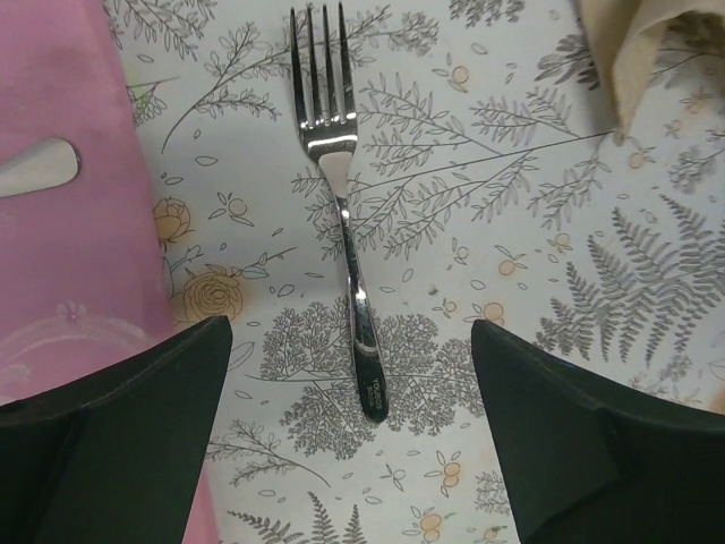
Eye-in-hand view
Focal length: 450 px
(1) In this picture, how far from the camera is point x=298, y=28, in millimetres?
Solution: 184mm
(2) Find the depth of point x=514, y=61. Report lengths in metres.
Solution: 0.204m
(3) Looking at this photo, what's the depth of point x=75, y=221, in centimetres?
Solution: 17.9cm
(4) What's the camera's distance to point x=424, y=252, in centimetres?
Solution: 21.8cm
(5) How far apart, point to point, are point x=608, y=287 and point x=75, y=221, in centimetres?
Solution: 26.5cm
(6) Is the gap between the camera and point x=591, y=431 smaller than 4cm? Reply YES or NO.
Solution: NO
